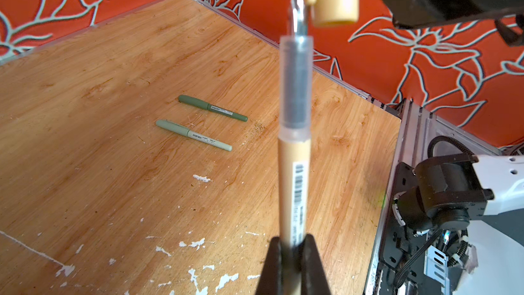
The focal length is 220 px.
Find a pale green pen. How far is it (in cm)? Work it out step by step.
Position in the image: (171, 127)
Endpoints: (156, 121), (231, 148)
Apparent span = √((231 − 156)² + (148 − 121)²) = 80 px
Real span ≈ 14.0 cm
Depth = focal length × real span ÷ apparent span = 220 × 14.0 ÷ 80 = 38.5 cm
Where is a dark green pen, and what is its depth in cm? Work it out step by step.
Position in the image: (188, 100)
Endpoints: (178, 97), (247, 118)
Apparent span = √((247 − 178)² + (118 − 97)²) = 72 px
Real span ≈ 13.9 cm
Depth = focal length × real span ÷ apparent span = 220 × 13.9 ÷ 72 = 42.5 cm
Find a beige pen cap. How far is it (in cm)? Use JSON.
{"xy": [335, 6], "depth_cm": 5.7}
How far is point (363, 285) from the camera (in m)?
0.32
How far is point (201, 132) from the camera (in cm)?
40.0
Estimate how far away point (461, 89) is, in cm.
52.6
